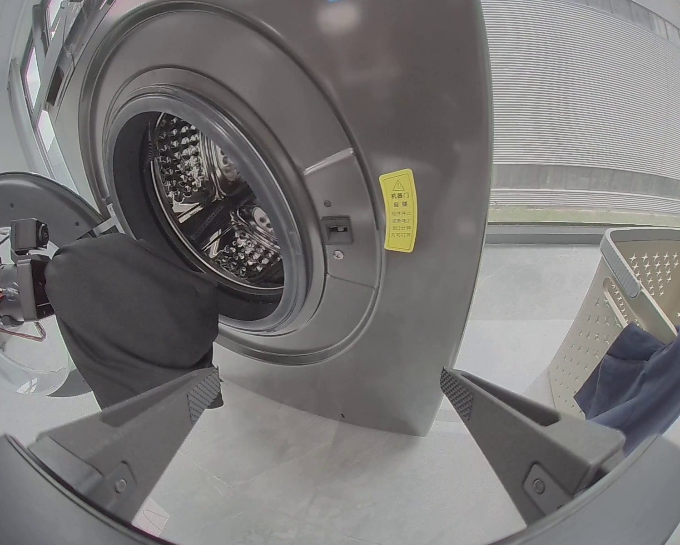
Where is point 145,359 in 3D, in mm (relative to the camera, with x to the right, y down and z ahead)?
(-143, 68, 138)

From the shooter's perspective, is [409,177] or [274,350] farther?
[274,350]

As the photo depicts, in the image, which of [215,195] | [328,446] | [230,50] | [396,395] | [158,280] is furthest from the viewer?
[215,195]

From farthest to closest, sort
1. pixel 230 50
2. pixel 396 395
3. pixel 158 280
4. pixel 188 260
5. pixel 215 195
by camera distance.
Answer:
1. pixel 215 195
2. pixel 188 260
3. pixel 396 395
4. pixel 158 280
5. pixel 230 50

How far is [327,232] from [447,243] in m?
0.083

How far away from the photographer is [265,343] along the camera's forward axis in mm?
330

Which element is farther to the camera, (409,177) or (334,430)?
(334,430)

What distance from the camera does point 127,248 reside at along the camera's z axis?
0.150 m

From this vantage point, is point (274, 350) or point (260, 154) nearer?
point (260, 154)

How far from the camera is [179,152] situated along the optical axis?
0.423 m

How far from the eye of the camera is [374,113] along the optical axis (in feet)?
0.344

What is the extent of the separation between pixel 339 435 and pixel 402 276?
0.447 meters

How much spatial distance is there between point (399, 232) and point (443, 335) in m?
0.110

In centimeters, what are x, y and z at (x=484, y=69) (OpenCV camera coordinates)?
(6.9, -9.1, 7.6)

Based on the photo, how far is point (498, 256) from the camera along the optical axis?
77.6cm

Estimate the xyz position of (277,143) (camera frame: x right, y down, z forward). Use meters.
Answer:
(-0.041, -0.086, 0.140)

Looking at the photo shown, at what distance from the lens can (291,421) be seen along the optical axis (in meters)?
0.488

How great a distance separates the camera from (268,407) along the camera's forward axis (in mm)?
521

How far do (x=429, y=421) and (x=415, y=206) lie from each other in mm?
366

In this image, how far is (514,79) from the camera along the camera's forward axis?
0.514 metres

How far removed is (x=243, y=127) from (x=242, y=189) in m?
0.441

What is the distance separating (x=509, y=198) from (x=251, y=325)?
977 millimetres

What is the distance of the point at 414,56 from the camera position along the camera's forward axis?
8.1cm
